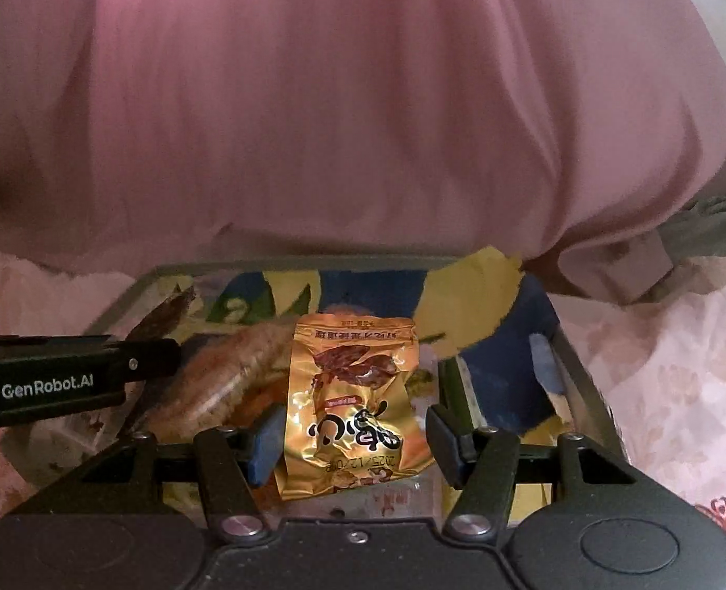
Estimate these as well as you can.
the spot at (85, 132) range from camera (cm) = 48
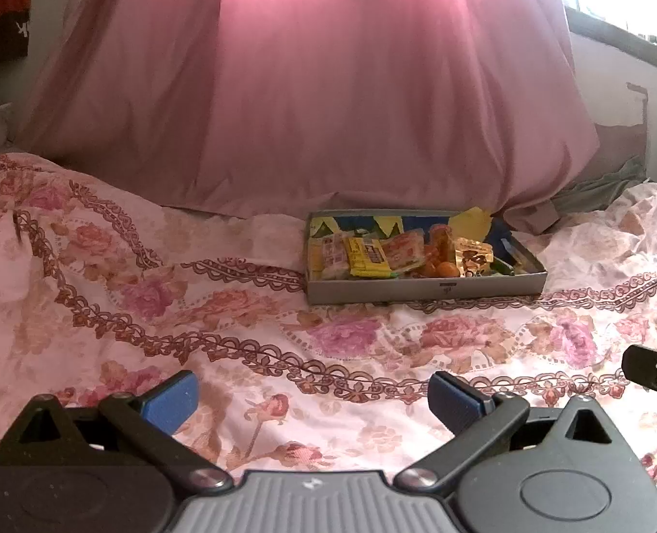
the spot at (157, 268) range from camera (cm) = 51
